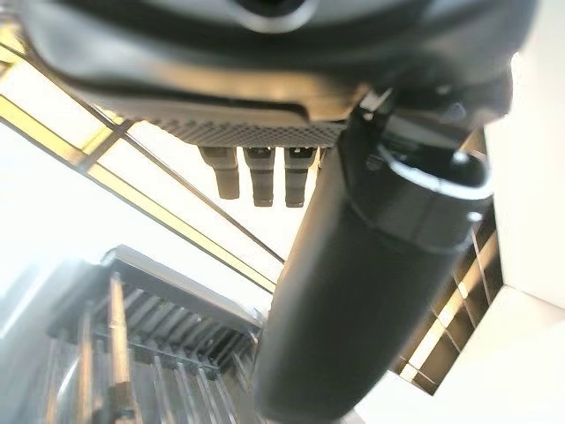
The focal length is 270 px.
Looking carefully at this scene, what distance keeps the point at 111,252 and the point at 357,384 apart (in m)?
0.27

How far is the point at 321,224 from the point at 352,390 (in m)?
0.05

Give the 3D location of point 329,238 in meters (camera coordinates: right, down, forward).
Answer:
(0.008, 0.004, 0.062)

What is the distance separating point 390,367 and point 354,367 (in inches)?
0.45

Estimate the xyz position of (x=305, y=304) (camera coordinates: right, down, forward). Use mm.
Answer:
(3, 21, 69)

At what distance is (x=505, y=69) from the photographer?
0.148 ft

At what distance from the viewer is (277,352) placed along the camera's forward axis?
0.262 ft

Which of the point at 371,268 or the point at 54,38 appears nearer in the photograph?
the point at 54,38

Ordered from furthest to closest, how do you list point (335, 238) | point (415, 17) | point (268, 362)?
1. point (268, 362)
2. point (335, 238)
3. point (415, 17)

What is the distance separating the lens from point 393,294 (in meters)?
0.06

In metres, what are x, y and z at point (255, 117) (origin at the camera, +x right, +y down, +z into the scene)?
(-0.009, -0.023, 0.058)

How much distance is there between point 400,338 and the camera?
0.228 ft

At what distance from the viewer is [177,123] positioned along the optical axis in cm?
6.2

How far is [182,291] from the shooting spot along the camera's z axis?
0.985 feet

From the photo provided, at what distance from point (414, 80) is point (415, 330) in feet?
0.19

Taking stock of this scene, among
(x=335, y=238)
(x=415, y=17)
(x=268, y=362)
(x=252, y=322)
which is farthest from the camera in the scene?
(x=252, y=322)

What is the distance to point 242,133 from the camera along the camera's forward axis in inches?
2.73

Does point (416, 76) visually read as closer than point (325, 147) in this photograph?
Yes

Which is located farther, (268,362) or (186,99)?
(268,362)

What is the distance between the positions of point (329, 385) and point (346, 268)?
39 millimetres

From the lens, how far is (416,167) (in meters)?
0.06

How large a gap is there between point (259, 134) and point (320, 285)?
41mm

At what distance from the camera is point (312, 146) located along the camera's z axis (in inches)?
2.95
